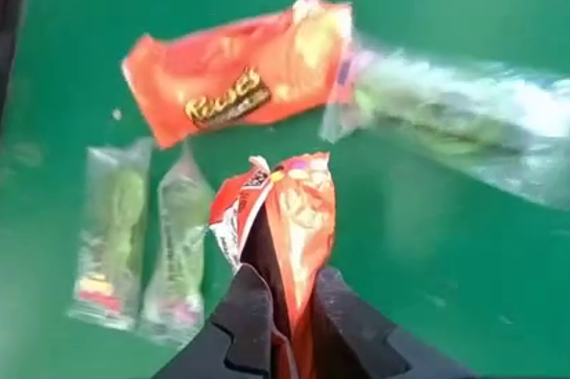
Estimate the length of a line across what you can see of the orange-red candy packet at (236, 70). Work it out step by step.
Real size ≈ 7.6 cm
Endpoints: (135, 97), (345, 43)
Size in pixels = √((345 - 135)² + (97 - 43)²) = 217 px
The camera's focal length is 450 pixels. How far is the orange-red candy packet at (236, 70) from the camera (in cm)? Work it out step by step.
Distance from the camera = focal length · real size / size in pixels = 450 · 7.6 / 217 = 15.8 cm
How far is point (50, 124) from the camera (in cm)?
20.6
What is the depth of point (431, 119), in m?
0.14
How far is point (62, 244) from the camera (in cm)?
20.1
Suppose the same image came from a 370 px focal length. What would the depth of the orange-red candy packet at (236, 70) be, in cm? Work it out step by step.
Distance from the camera = focal length · real size / size in pixels = 370 · 7.6 / 217 = 13.0 cm
